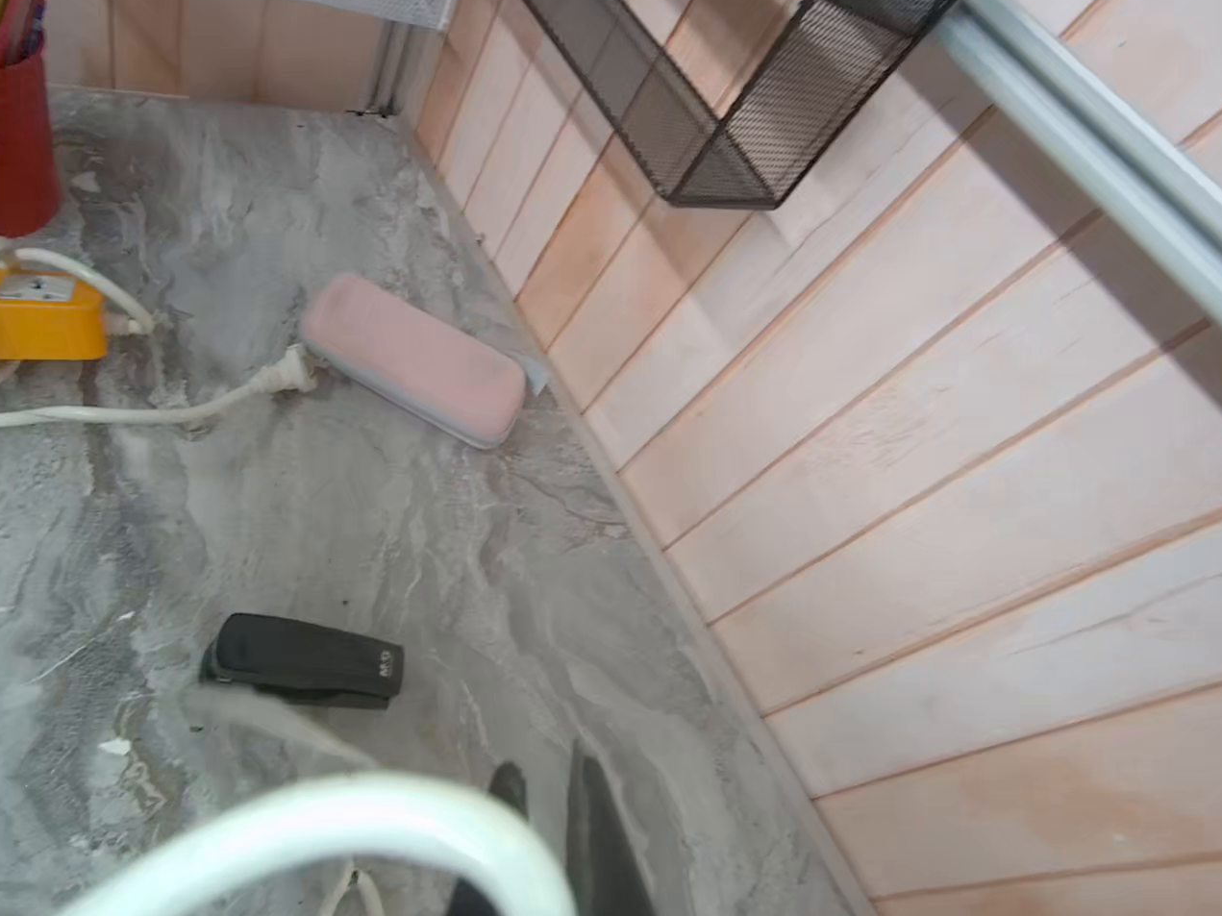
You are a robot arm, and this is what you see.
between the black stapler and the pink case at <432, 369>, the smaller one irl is the black stapler.
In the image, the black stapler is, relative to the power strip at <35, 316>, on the right.
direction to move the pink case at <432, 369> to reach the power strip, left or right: left
